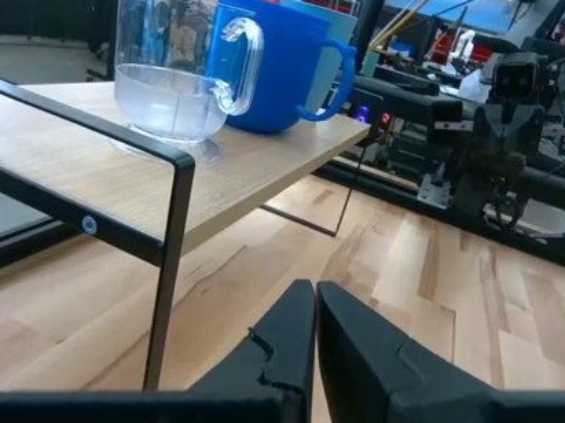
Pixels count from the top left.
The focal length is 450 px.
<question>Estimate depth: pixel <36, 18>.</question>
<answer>3589 millimeters</answer>
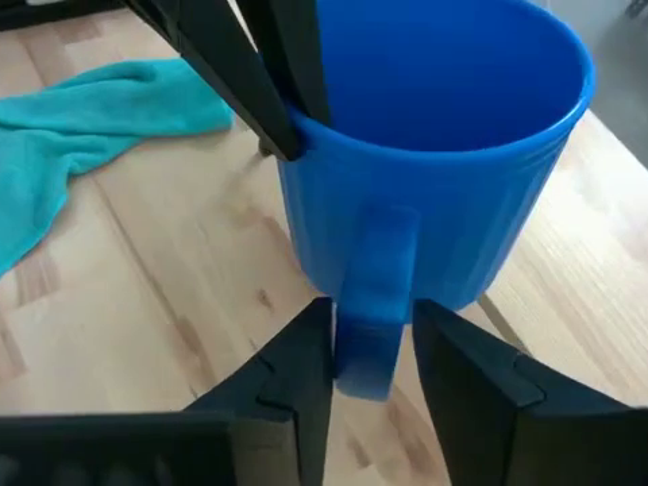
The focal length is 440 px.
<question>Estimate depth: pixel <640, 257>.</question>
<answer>287 millimeters</answer>
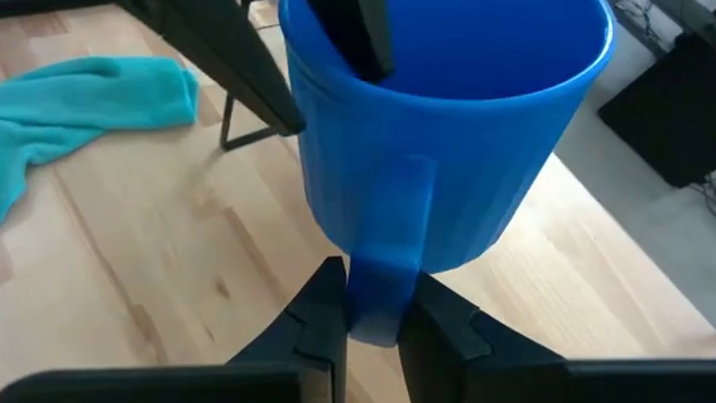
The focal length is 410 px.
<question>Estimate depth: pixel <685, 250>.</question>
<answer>1982 millimeters</answer>
